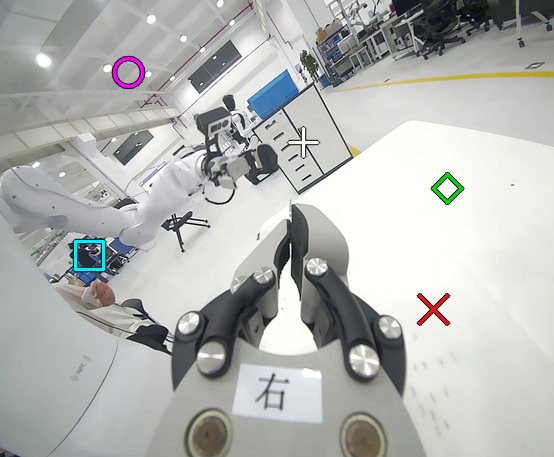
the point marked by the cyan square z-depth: 15.1 ft
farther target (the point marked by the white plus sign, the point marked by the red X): the point marked by the white plus sign
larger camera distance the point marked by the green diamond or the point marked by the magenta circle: the point marked by the magenta circle
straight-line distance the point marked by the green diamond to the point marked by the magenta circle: 22.1 ft
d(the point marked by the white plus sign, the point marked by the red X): 7.2 ft
